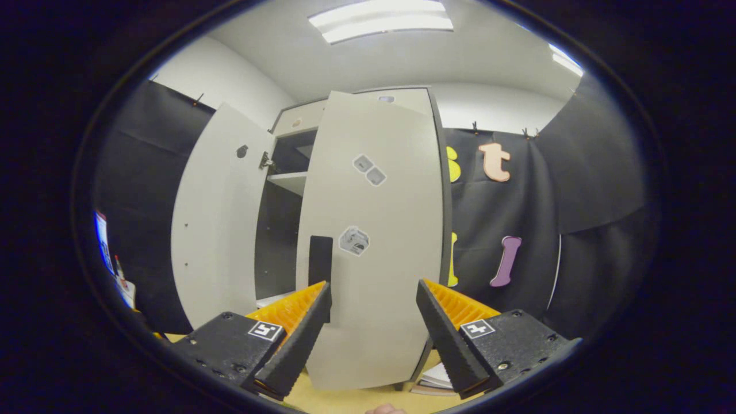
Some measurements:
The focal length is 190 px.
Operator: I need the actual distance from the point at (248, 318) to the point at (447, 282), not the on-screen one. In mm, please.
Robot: 323 millimetres
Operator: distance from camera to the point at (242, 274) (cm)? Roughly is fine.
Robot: 40 centimetres
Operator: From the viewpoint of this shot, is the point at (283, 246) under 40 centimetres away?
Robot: No
